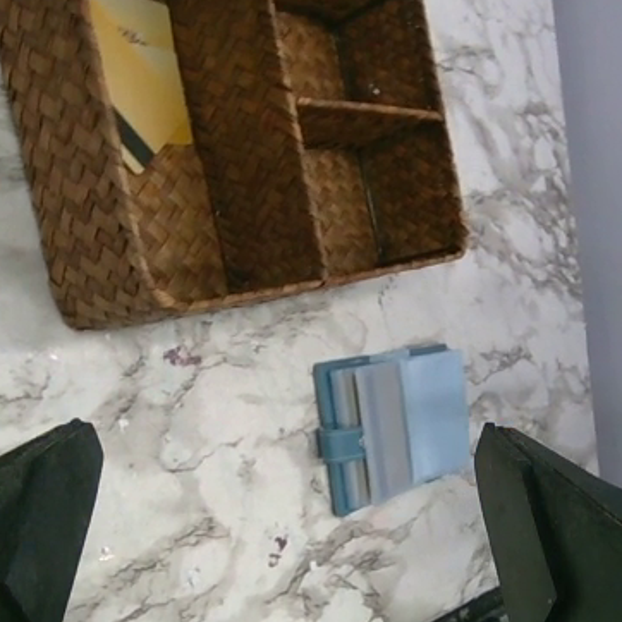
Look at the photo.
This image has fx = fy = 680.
Q1. Tell the distance of the fingers tips to the woven tray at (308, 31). I need it in meters.
A1. about 0.407 meters

